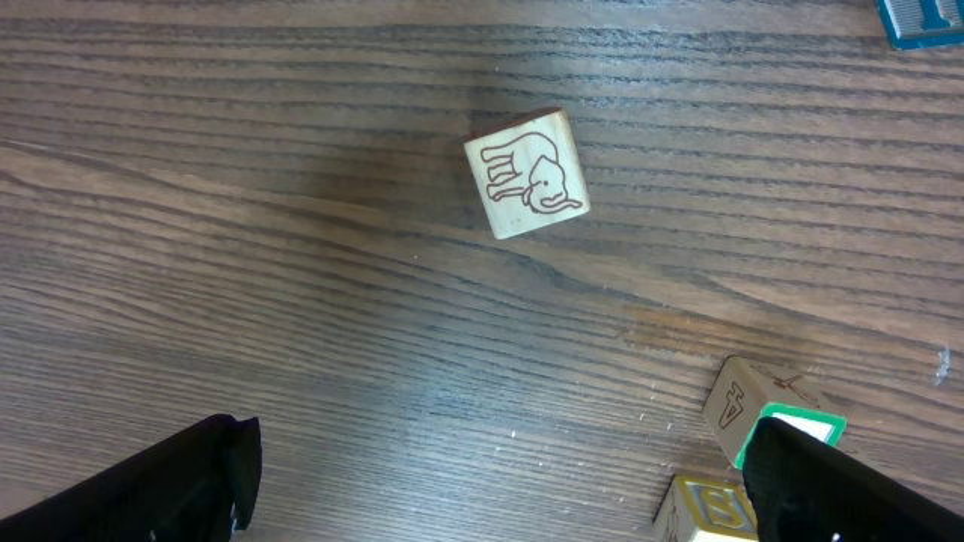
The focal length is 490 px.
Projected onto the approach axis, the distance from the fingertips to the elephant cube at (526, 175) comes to seven centimetres.
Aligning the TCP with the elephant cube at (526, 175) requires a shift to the right.
